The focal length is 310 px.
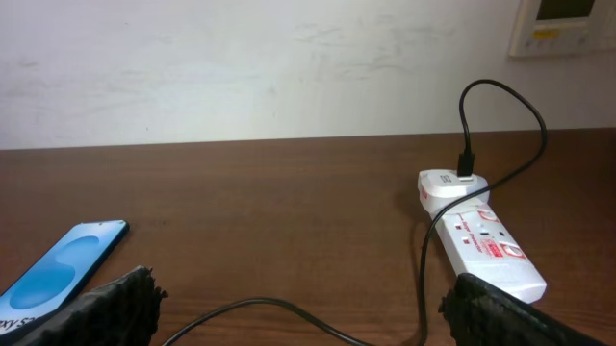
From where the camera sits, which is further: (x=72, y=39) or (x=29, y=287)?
(x=72, y=39)

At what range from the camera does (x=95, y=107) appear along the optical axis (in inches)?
24.29

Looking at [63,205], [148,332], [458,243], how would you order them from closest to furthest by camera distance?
[148,332] < [458,243] < [63,205]

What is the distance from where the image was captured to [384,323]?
266 millimetres

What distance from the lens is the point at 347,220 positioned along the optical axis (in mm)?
390

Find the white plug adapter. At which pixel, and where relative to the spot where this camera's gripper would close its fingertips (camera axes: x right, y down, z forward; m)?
[451,183], offset (0.162, -0.023, 0.250)

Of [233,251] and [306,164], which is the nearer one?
[233,251]

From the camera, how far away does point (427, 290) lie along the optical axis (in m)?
0.292

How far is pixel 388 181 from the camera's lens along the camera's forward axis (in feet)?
1.525

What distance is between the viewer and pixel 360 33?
20.90 inches

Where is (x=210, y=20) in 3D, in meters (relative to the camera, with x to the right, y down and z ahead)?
(-0.162, -0.259, 0.531)

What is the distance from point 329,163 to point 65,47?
52.2 cm

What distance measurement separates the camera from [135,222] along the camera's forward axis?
0.415 metres

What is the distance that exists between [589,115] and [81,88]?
0.971m

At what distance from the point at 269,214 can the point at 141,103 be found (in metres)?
0.389

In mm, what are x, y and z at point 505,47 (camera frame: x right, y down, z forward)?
(346, -215, 534)

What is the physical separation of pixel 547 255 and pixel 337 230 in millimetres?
219

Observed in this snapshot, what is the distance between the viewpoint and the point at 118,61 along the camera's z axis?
571mm
